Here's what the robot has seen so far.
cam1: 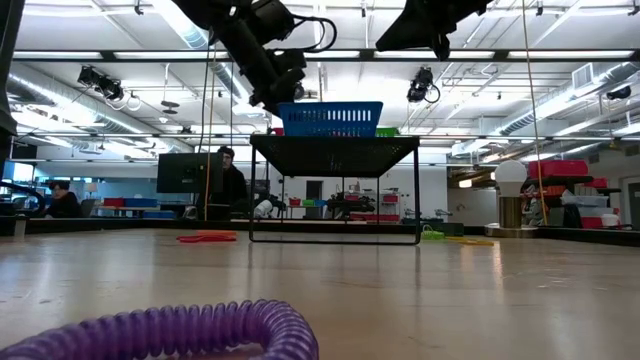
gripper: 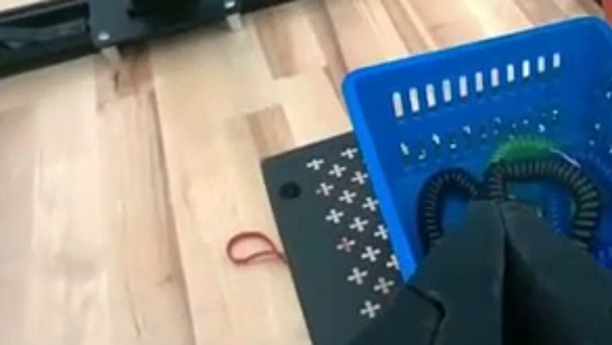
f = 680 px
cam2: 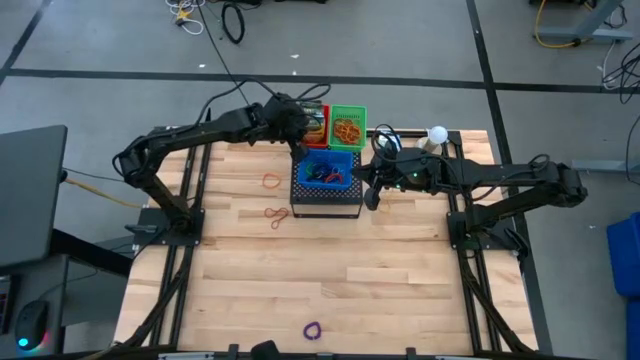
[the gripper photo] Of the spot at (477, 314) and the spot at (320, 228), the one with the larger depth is the spot at (320, 228).
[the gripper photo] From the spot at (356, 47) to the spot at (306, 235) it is 0.320m.
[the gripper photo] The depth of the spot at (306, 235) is 0.291m.
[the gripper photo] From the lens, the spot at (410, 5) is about 0.605m away.
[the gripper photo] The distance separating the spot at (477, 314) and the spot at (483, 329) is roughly 0.003m.
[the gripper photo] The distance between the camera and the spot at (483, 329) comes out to 0.065m.
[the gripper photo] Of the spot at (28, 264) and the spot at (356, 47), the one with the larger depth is the spot at (356, 47).
